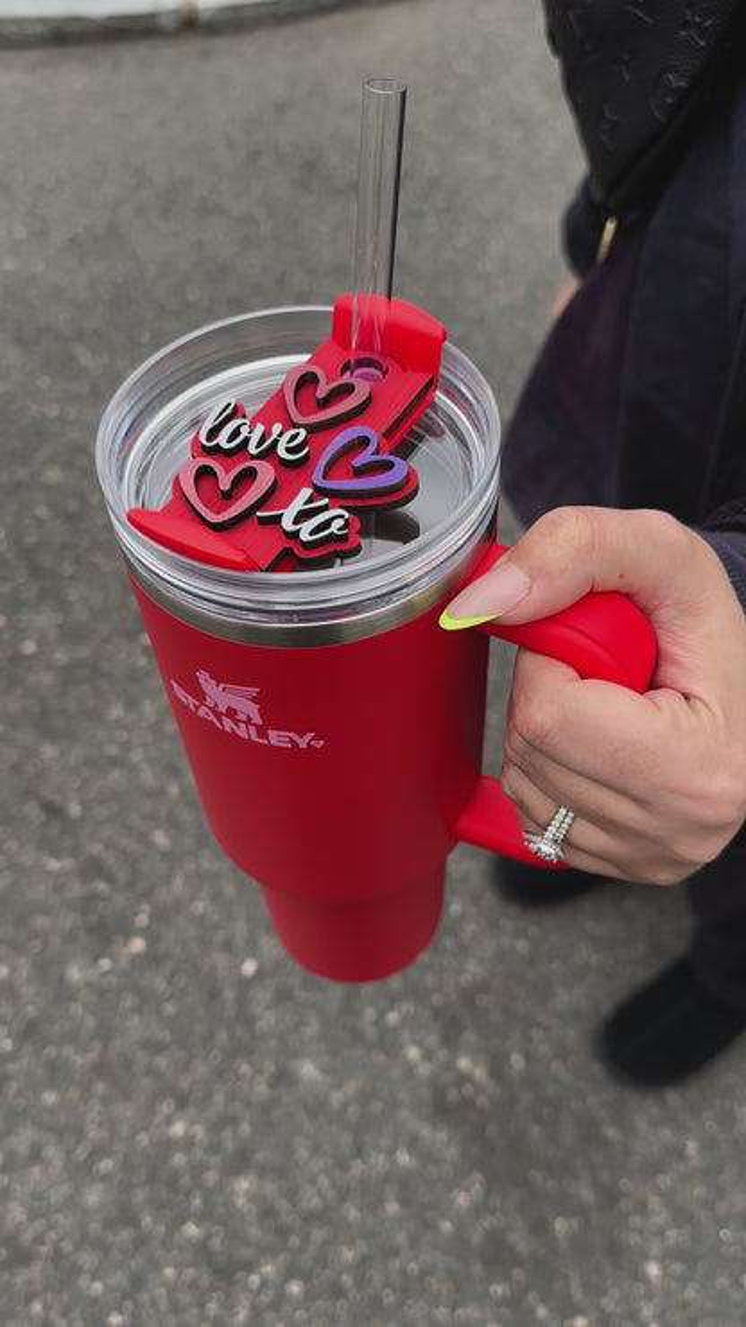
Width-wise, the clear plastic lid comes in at four inches.
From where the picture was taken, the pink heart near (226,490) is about thirteen inches away.
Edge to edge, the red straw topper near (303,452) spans two inches.
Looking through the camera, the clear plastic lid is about fourteen inches away.
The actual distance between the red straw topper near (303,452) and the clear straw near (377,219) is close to two inches.
